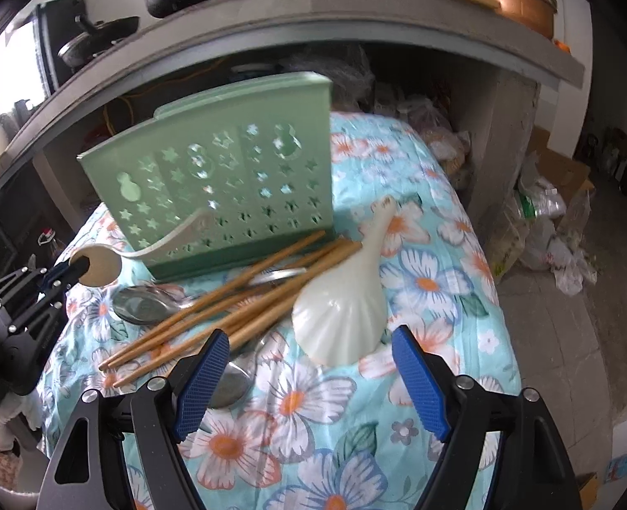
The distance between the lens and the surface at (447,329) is 162 mm.
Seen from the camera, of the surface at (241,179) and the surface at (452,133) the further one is the surface at (452,133).
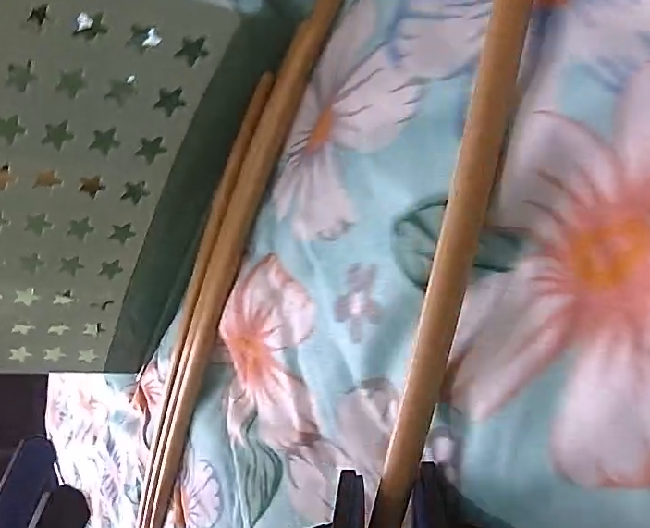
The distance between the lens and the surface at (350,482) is 111 mm.
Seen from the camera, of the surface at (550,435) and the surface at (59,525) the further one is the surface at (59,525).
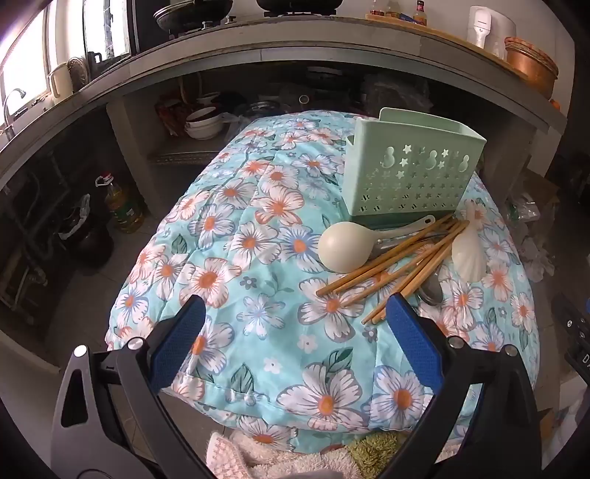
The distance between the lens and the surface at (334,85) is 752 mm.
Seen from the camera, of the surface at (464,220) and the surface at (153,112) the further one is the surface at (153,112).
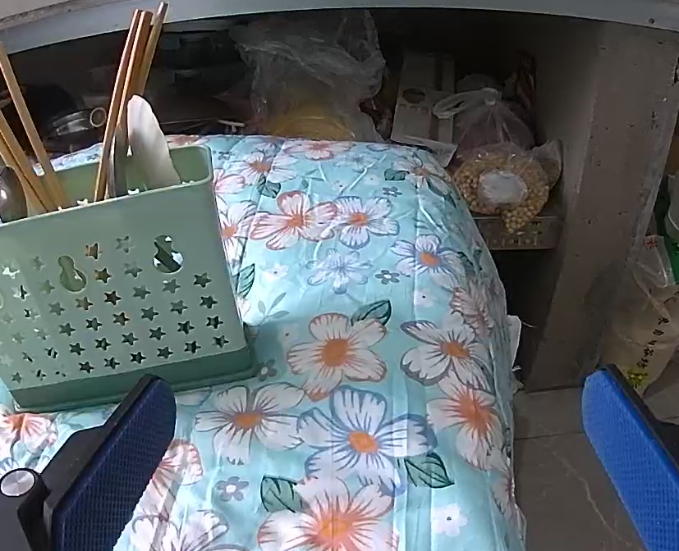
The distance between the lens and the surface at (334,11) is 593 mm.
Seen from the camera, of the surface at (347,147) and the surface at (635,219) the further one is the surface at (635,219).
